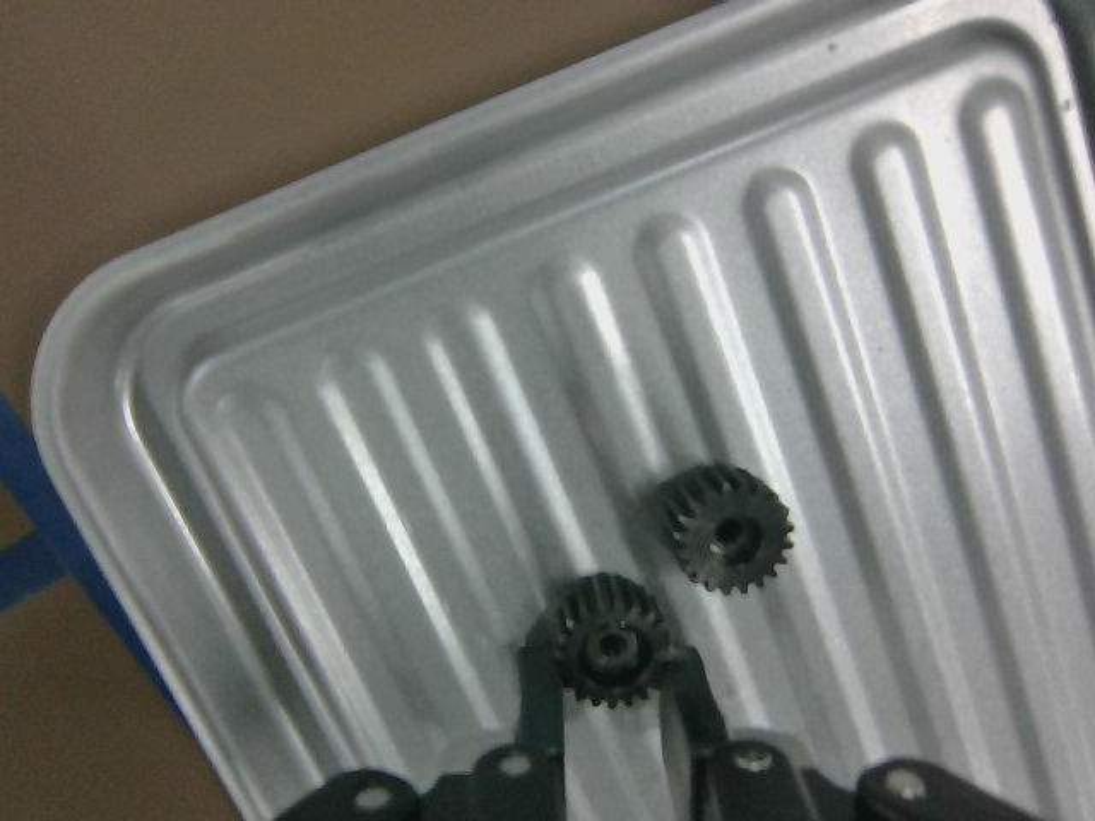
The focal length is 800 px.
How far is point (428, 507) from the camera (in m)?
0.150
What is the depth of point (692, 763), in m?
0.120
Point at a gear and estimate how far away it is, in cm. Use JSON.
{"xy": [728, 520], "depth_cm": 14.5}
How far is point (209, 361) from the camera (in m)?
0.142
